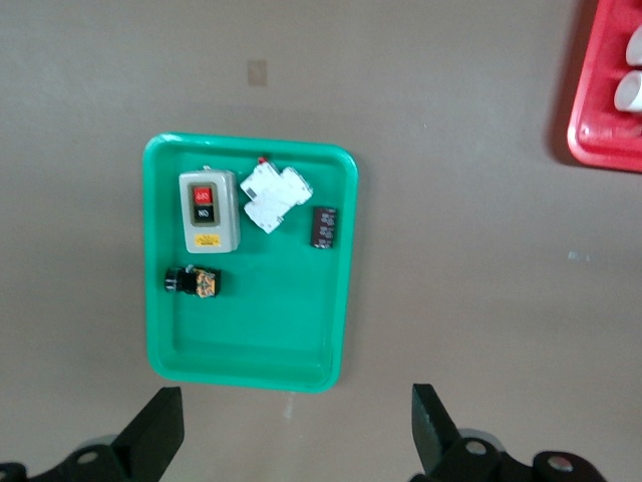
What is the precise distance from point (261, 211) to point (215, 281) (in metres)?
0.115

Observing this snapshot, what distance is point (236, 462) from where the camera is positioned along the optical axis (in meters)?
0.604

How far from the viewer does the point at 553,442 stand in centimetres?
57.5

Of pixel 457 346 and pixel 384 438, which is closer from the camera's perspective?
pixel 457 346

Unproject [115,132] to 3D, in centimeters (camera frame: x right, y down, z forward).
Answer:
(-26.6, -14.5, 49.3)

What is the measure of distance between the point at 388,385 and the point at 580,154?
39.1cm

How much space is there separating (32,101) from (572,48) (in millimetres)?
664

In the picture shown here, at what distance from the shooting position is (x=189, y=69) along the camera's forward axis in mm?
473

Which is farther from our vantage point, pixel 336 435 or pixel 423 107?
pixel 336 435

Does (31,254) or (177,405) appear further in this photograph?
(31,254)

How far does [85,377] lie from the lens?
578mm

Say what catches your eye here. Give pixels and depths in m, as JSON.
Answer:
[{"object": "green tray", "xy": [251, 342], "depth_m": 0.553}]

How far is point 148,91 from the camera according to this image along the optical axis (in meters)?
0.480

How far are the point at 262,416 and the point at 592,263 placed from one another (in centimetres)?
51.0

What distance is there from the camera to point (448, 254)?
1.688 feet

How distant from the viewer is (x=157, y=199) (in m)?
0.485

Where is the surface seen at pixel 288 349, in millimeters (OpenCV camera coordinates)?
(-51, 149, 554)

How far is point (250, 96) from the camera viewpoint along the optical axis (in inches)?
18.80
